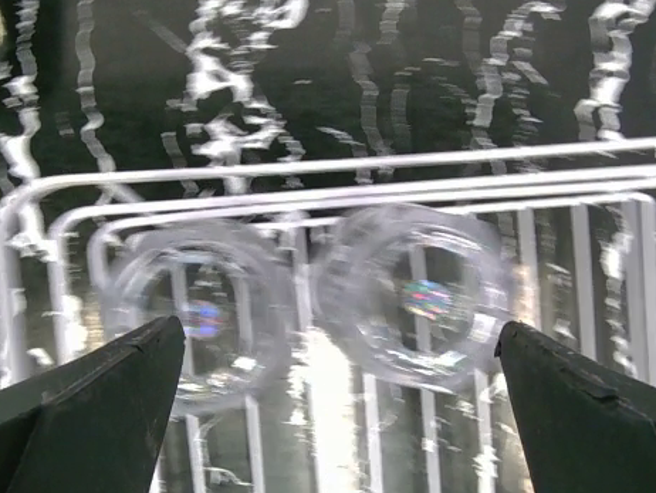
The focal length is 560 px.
Check whether the surface at <608, 291> lies at a greater depth than the surface at <252, 256>. (Y/N)
Y

Find the distance between the surface at <419, 85> and the camera. (in m)
about 0.298 m

What's the camera depth reading for the surface at <320, 431>? (in m)
about 0.298 m

What's the depth of the surface at <632, 91> in this frame? (in m)
about 0.315 m

In three-dimensional space, how far apart are the surface at <608, 291> and the surface at <66, 192>? (in m)
about 0.301 m

Would the surface at <435, 441> be more than 0.51 m from the camera in this shot? (Y/N)
N

Checking: how far is the surface at <66, 192> from my camera right now? (in m)
about 0.278 m

Between the surface at <252, 256> and the surface at <632, 91>, how far is it? (in m)
about 0.256 m

